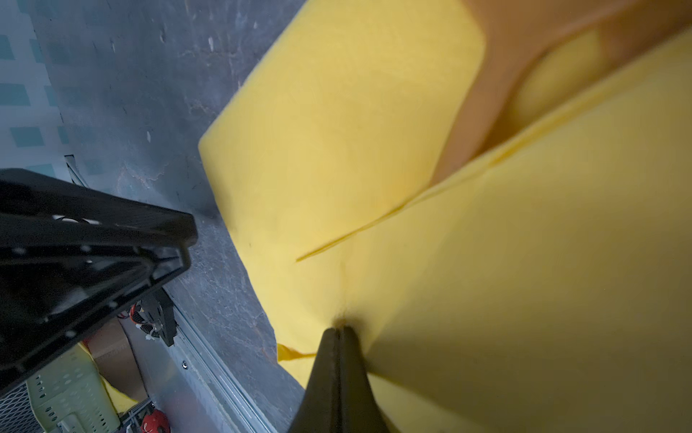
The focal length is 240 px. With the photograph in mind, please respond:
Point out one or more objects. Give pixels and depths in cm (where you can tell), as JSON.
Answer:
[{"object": "napkin", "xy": [373, 150], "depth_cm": 6.4}, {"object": "orange utensil", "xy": [487, 98]}]

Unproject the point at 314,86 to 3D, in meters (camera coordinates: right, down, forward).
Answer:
(-0.007, -0.033, 0.070)

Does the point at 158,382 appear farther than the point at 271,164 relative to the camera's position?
Yes

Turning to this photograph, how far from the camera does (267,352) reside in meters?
0.146

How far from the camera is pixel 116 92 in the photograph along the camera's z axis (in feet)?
0.610

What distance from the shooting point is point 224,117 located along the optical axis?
10.5 centimetres

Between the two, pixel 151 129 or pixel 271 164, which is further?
pixel 151 129

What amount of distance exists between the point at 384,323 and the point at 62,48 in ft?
1.315

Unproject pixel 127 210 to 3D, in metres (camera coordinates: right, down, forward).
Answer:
(-0.102, 0.002, 0.115)

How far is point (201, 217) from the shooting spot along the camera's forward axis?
0.499 feet

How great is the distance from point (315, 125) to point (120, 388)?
76.5 cm

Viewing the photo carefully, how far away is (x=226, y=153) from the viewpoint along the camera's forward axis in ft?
0.366

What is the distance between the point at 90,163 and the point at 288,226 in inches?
15.13

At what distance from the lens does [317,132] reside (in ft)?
0.241

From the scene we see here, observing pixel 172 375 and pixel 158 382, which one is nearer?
pixel 172 375

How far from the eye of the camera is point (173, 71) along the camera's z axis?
4.94 inches

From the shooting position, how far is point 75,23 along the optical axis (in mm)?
204

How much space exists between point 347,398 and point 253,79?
10.0 cm
